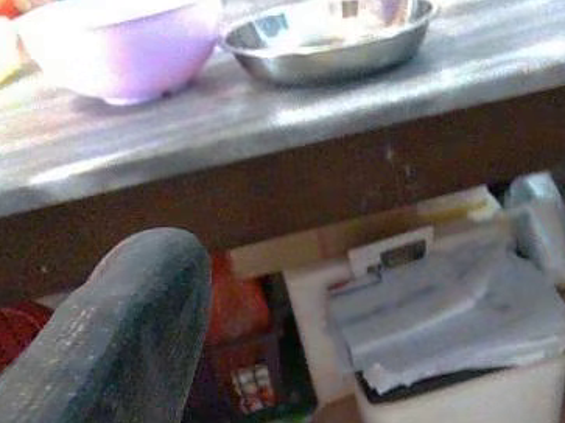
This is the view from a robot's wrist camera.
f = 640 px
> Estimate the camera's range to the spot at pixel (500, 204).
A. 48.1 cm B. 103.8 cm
B
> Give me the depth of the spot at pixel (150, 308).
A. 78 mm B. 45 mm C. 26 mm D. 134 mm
A
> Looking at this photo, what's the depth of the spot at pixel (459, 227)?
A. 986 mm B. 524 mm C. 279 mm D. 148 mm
A
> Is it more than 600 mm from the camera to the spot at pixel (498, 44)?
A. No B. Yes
A
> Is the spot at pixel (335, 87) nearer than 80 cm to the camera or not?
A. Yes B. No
A
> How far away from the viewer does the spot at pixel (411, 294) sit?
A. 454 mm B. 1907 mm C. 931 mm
C
